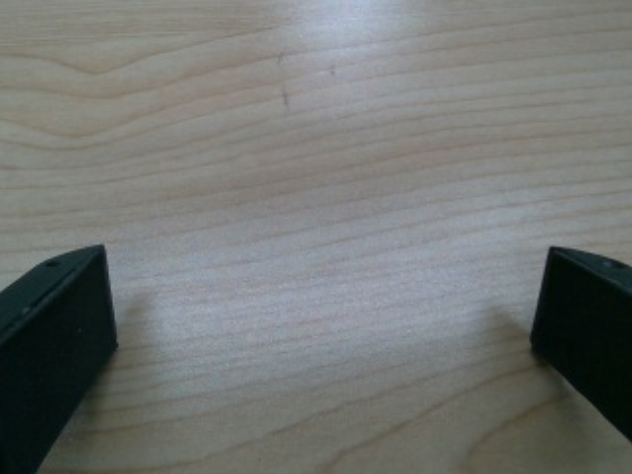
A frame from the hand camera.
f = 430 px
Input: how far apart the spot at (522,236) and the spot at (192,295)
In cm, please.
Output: 8.4 centimetres
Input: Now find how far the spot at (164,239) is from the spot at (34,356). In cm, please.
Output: 4.9 centimetres
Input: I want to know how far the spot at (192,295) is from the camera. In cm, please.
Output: 9.9 centimetres
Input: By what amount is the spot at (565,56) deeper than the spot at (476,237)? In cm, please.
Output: 3.2 centimetres
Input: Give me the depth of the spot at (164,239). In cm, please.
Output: 10.5 centimetres
